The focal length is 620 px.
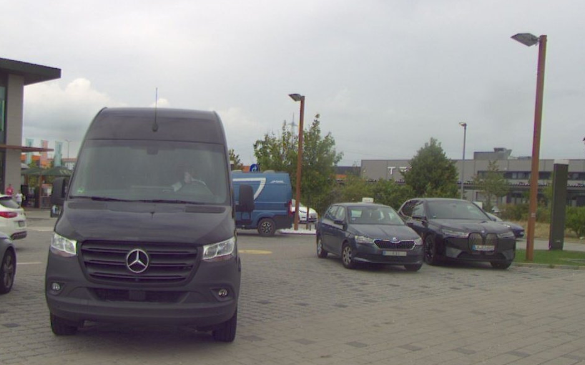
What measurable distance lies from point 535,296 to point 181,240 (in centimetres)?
773

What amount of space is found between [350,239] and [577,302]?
16.4ft

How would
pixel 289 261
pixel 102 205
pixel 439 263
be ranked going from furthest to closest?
pixel 439 263, pixel 289 261, pixel 102 205

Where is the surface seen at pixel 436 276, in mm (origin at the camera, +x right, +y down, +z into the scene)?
(2845, 1836, 13081)

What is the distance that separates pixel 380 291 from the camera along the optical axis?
10664mm

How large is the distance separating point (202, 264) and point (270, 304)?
10.8 feet

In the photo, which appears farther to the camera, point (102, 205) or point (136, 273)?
point (102, 205)

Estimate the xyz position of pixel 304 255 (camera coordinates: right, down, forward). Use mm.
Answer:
(288, 1844, 16356)

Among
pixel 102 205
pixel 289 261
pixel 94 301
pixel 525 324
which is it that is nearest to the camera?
pixel 94 301

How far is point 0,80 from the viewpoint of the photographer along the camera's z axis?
127 feet

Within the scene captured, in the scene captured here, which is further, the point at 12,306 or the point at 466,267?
the point at 466,267

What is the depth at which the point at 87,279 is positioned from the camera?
5456mm

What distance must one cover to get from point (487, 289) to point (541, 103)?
7.90 m

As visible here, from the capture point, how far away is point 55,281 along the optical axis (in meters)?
5.61

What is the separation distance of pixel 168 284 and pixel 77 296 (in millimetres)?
853

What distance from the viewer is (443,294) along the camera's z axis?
35.2 feet

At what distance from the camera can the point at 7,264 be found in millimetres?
8369

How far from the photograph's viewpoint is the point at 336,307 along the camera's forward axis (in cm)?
880

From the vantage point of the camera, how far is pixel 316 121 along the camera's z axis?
29.5m

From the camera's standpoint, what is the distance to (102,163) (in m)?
7.79

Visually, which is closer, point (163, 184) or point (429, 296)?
point (163, 184)

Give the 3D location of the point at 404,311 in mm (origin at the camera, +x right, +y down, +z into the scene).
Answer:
(1506, 1711, 8851)

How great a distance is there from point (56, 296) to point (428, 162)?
4025cm
